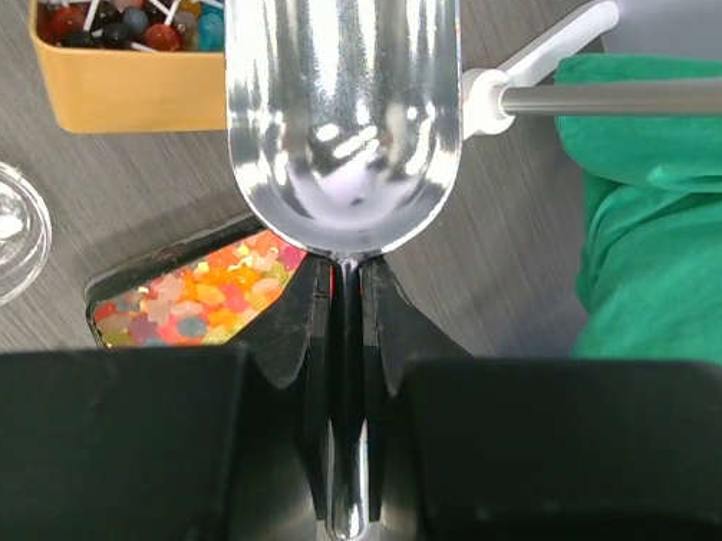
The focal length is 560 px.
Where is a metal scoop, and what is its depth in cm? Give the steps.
Location: (345, 49)
Endpoints: (245, 196), (449, 192)
Span in the image = √((449 − 245)² + (196 − 192)²) = 204 px
Actual span ≈ 5.1 cm
Distance from the camera = focal length × actual span / span in the image = 560 × 5.1 / 204 = 14.0 cm
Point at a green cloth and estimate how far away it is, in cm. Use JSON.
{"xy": [701, 250], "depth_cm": 36.4}
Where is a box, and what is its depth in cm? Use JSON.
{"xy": [102, 89], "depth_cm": 23.0}
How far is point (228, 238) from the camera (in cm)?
36.2
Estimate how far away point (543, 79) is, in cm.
53.2
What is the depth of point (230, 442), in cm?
4.0
